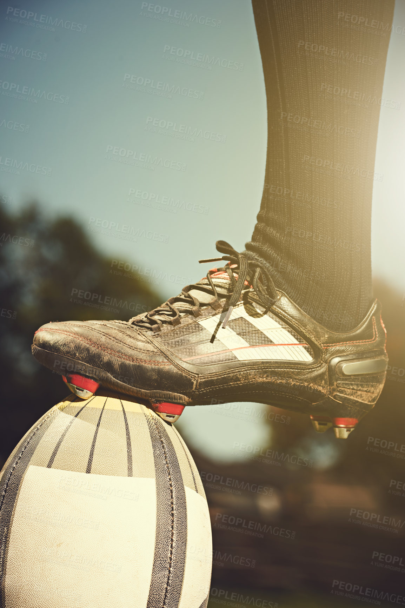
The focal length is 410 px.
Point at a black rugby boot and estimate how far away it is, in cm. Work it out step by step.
Position in the image: (227, 350)
Endpoints: (34, 340), (385, 360)
Apparent span = √((385 − 34)² + (360 − 340)²) = 352 px
Physical span ≈ 30.1 cm
Distance from the camera = focal length × physical span / apparent span = 410 × 30.1 / 352 = 35.1 cm
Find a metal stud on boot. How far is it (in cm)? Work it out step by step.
Position in the image: (81, 385)
Endpoints: (62, 377), (95, 391)
Apparent span = √((95 − 62)² + (391 − 377)²) = 36 px
Physical span ≈ 2.7 cm
Distance from the camera = focal length × physical span / apparent span = 410 × 2.7 / 36 = 30.8 cm
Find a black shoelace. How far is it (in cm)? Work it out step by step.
Position in the image: (236, 295)
Endpoints: (134, 324), (265, 269)
Apparent span = √((265 − 134)² + (324 − 269)²) = 142 px
Physical span ≈ 12.6 cm
Distance from the camera = focal length × physical span / apparent span = 410 × 12.6 / 142 = 36.4 cm
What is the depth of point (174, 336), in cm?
33.9
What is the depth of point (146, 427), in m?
0.351
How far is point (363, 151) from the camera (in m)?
0.356
